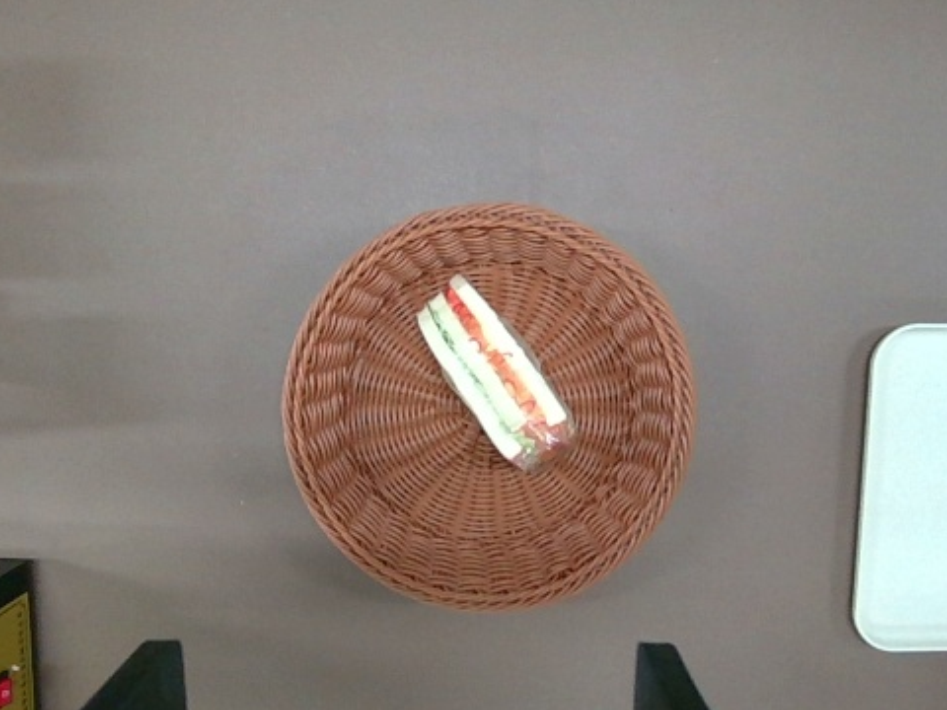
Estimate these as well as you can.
Prompt: How much lateral travel brings the tool tip in line with the round reddish-brown wicker basket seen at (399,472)?
Response: The TCP must translate sideways to align with the round reddish-brown wicker basket, by 1.7 inches left.

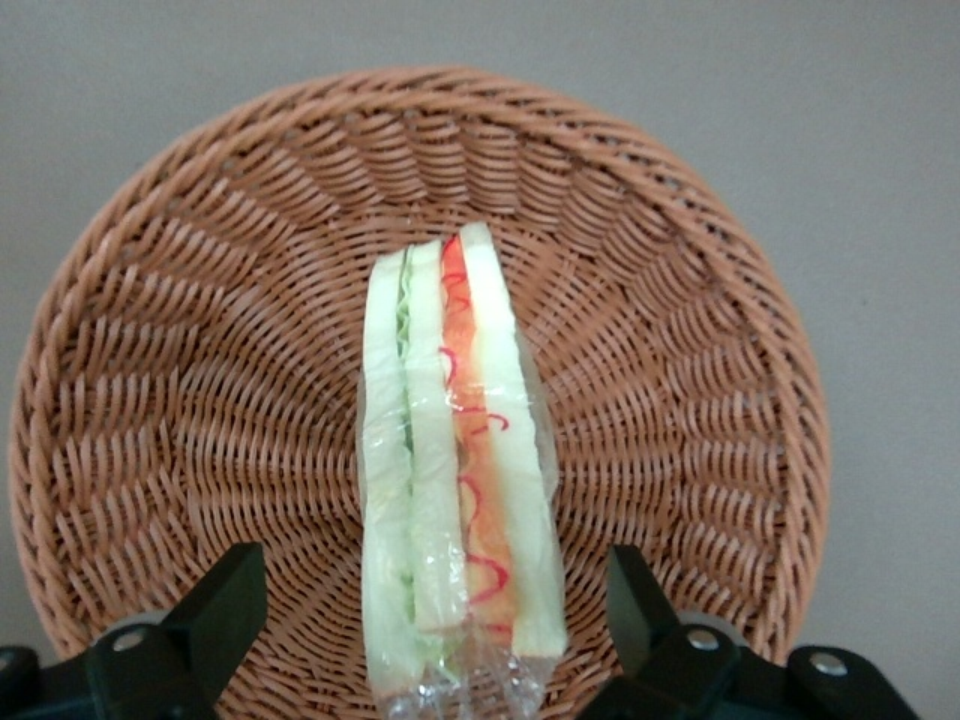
Prompt: How much lateral travel brings the tool tip in line with the round reddish-brown wicker basket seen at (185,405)?
Response: The TCP must translate sideways to align with the round reddish-brown wicker basket, by 4.5 inches left.

